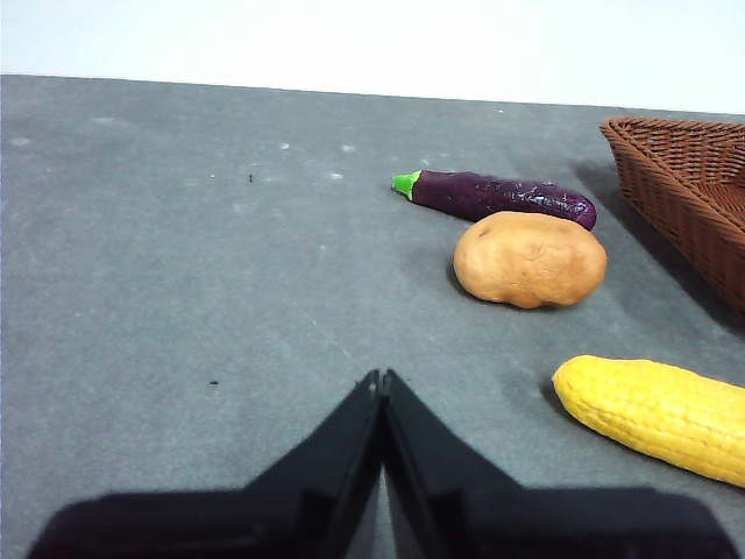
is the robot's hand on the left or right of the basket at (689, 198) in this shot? left
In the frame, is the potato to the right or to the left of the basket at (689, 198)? left
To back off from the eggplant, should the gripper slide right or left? left
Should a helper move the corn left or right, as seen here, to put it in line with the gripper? left
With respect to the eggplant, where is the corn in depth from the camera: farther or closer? closer
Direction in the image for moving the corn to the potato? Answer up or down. up
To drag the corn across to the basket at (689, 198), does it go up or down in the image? up
